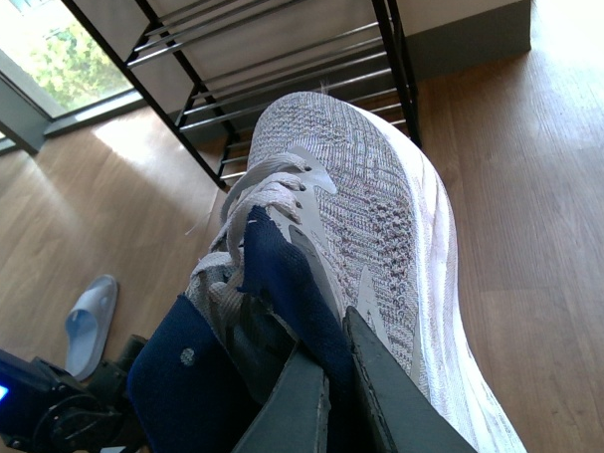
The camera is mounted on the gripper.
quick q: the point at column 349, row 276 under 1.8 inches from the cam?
No

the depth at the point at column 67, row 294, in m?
Approx. 1.05 meters

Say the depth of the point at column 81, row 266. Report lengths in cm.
Approx. 111 centimeters

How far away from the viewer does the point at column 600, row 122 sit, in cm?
Approx. 70 centimeters

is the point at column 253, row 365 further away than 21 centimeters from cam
No

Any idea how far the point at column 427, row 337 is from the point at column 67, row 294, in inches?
Approx. 46 inches

